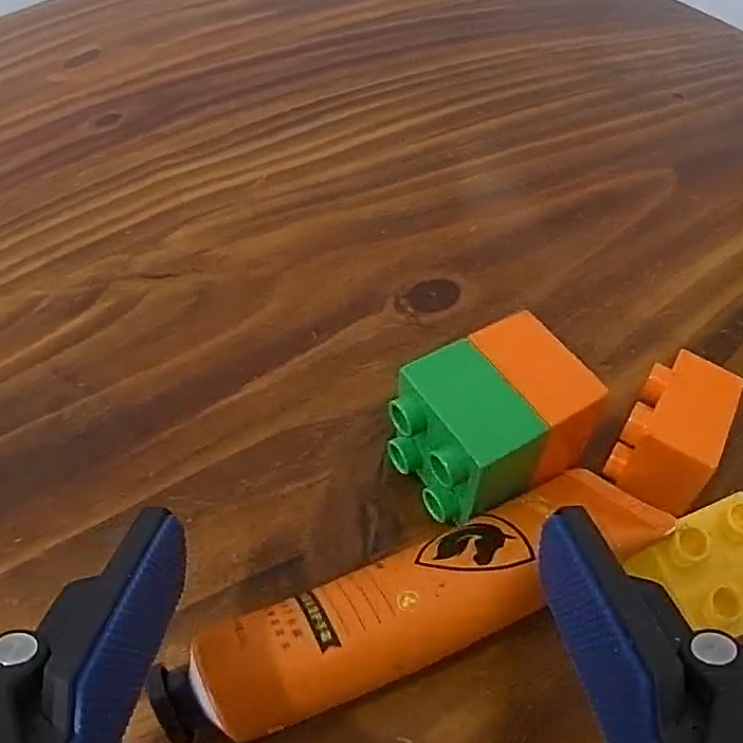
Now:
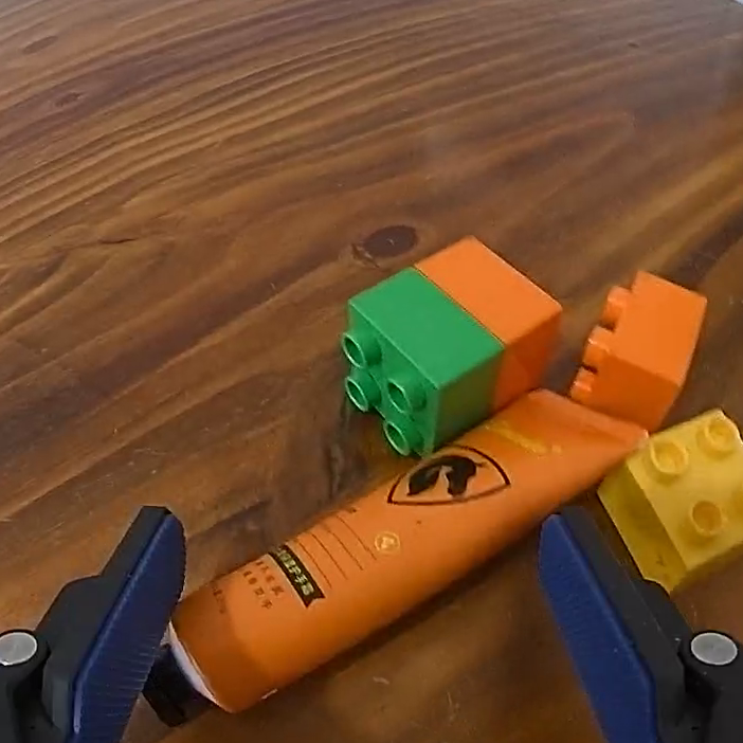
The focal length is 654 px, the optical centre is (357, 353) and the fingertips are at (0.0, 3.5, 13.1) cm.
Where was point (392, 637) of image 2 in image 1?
[412, 693]
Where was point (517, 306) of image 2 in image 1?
[565, 388]
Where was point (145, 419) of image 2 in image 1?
[182, 465]
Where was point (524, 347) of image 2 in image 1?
[568, 429]
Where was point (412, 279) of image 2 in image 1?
[462, 351]
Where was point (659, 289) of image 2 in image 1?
[699, 368]
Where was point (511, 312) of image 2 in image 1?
[559, 394]
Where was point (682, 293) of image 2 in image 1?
[721, 373]
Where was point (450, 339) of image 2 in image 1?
[497, 417]
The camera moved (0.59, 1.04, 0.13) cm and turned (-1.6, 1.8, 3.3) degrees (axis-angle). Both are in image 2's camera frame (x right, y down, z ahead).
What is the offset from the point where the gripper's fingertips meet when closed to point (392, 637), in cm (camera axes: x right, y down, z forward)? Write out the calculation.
Match in image 1: (412, 693)
Lens distortion: too large to triangulate
Estimated depth ≈ 12.5 cm
Right of the camera ≈ 0.7 cm
Down from the camera ≈ 5.8 cm
Offset = (right, down, depth) - fingertips = (0.7, 5.8, 12.5) - (0.0, 3.5, 13.1) = (0.7, 2.3, -0.6) cm
Between the fingers? no
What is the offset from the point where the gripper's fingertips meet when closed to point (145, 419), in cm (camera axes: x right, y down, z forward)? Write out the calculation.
Match in image 1: (182, 465)
Lens distortion: small
Corrected for the turn = (182, 465) rotated by (1.6, -1.8, -3.3) degrees = (167, 458)
Disparity in y = 458 - 419 = 39 px
Pixels from centre = 458 - 353 = 105 px
Depth = (focal length · move down - pixels from centre · move ahead) / disparity = (654 · 1.04 - 105 · 0.13) / 39 = (680.16 - 13.65) / 39 = 666.51 / 39 = 17.1 cm
Right of the camera ≈ -5.8 cm
Down from the camera ≈ 1.8 cm
Offset = (right, down, depth) - fingertips = (-5.8, 1.8, 17.1) - (0.0, 3.5, 13.1) = (-5.8, -1.7, 4.0) cm
Between the fingers? no
